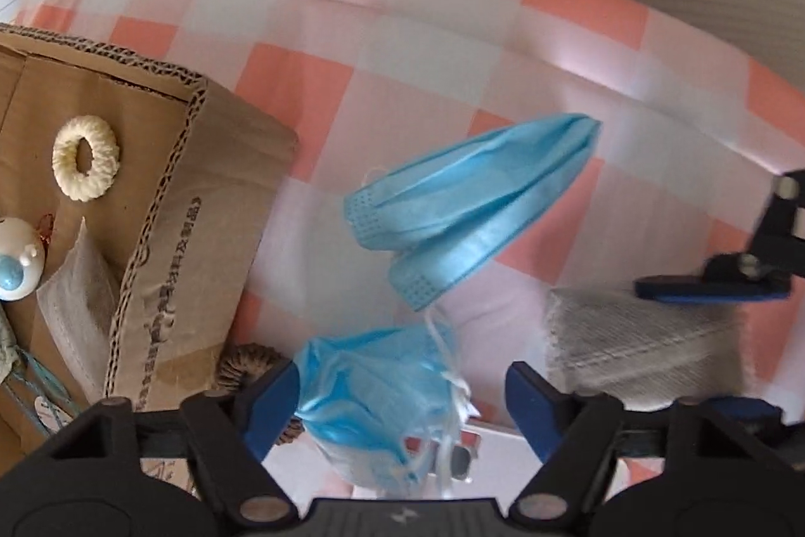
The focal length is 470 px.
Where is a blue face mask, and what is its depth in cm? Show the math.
Position in the image: (452, 208)
Endpoints: (388, 250), (567, 115)
Span in pixels = √((567 - 388)² + (250 - 115)²) = 224 px
Actual span ≈ 7.0 cm
Depth = focal length × actual span / span in pixels = 470 × 7.0 / 224 = 14.7 cm
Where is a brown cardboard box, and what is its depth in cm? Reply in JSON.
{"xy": [178, 225], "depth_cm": 13.8}
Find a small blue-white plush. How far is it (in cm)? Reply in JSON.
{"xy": [9, 257], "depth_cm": 18.0}
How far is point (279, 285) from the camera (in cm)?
20.4
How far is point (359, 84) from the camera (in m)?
0.197
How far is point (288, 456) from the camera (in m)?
0.204
